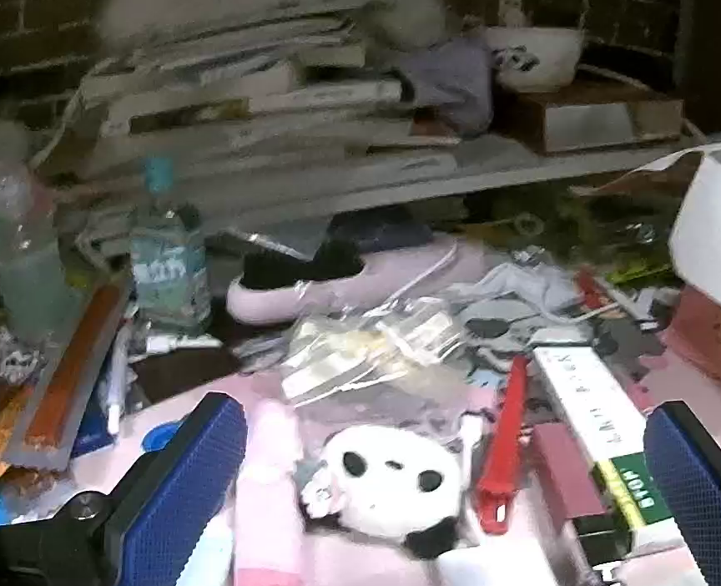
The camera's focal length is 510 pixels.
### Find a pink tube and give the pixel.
column 269, row 526

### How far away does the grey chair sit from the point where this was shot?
not found

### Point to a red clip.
column 503, row 459

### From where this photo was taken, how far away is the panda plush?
about 18.8 centimeters

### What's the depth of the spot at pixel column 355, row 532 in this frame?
about 19.7 centimeters

